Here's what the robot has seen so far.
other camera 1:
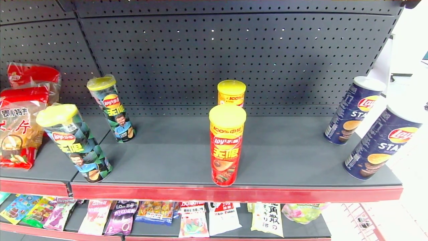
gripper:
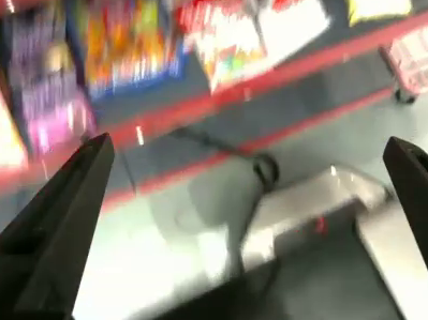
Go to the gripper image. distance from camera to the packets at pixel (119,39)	58.3cm.
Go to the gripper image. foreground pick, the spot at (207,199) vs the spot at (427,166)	The spot at (427,166).
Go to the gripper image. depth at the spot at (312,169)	114.3cm.
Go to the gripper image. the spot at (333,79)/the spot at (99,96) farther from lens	The spot at (333,79).
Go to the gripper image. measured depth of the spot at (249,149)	107.2cm.
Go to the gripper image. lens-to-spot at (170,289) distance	103.8cm.
